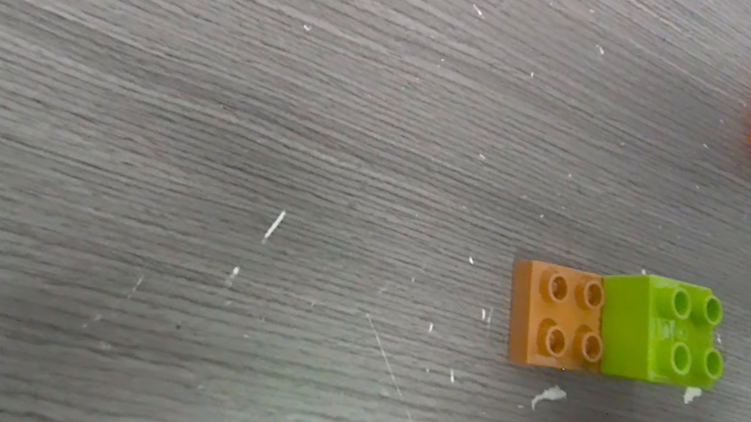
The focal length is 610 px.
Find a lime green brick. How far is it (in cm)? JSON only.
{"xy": [661, 317], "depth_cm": 19.7}
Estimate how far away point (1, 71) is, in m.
0.147
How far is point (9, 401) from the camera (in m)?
0.138
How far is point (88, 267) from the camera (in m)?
0.149
